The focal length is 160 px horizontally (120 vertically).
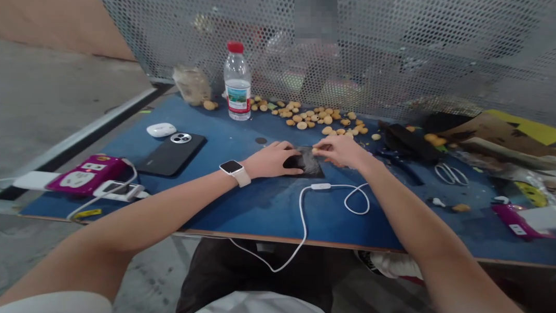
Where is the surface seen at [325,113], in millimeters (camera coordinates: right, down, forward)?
(162, -189, 575)

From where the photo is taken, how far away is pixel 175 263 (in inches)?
32.32

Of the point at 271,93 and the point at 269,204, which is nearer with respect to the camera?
the point at 269,204

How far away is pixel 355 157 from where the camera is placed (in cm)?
34.8

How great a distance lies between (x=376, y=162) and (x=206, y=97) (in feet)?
1.774

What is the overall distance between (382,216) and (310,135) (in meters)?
0.337

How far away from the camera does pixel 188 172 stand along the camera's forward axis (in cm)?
34.9

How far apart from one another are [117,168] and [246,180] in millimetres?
255

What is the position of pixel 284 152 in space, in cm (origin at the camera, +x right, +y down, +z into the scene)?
(1.3, -1.0, 36.2)

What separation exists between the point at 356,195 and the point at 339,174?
0.248ft

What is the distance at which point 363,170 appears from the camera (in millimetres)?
332

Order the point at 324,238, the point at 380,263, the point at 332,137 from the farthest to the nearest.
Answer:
the point at 380,263 → the point at 332,137 → the point at 324,238

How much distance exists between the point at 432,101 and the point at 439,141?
38.0 cm

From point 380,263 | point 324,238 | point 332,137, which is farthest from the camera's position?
point 380,263

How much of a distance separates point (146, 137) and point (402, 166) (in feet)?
2.254

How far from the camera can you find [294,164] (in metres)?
0.398

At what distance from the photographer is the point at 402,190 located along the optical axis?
11.56 inches

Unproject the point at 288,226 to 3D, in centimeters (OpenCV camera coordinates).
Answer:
(2.0, 17.5, 28.7)

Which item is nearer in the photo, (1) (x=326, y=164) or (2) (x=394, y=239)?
(2) (x=394, y=239)

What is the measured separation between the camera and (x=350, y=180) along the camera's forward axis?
38.9cm

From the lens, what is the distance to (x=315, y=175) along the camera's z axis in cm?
38.4

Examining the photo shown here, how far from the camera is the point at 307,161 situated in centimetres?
41.8

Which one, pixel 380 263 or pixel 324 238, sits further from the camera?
pixel 380 263
